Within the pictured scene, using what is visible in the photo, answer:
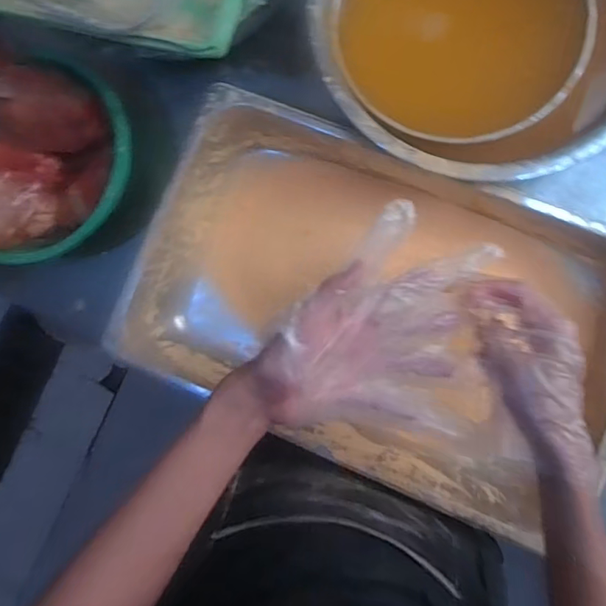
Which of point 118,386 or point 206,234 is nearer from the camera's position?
point 206,234

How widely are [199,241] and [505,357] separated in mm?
413

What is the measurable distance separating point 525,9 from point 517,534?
1.792 ft

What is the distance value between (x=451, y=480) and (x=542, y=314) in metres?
0.251

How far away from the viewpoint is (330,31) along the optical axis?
1.873 ft

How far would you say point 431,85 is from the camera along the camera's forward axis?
59.9cm

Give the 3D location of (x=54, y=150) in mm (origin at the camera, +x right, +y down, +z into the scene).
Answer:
(-302, -190, 669)

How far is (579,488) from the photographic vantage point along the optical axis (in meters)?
0.407

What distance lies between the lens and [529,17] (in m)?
0.537

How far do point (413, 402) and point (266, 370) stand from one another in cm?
13.4

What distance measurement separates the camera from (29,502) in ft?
6.192

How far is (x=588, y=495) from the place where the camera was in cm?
41.4

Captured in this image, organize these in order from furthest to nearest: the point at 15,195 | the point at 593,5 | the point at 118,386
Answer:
the point at 118,386, the point at 15,195, the point at 593,5

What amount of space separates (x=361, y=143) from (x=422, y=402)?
27.9 cm

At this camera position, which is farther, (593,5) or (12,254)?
(12,254)

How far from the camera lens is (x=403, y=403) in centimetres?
46.0

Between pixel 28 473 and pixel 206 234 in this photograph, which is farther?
pixel 28 473

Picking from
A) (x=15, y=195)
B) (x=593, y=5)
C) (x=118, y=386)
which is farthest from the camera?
(x=118, y=386)

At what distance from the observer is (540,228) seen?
1.963ft

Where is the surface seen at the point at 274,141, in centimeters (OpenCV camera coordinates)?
(-3.5, -20.5, 66.8)

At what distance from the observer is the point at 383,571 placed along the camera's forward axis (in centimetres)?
45.6

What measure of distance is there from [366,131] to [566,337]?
10.84 inches

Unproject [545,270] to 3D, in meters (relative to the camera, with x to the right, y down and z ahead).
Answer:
(0.289, -0.040, 0.627)
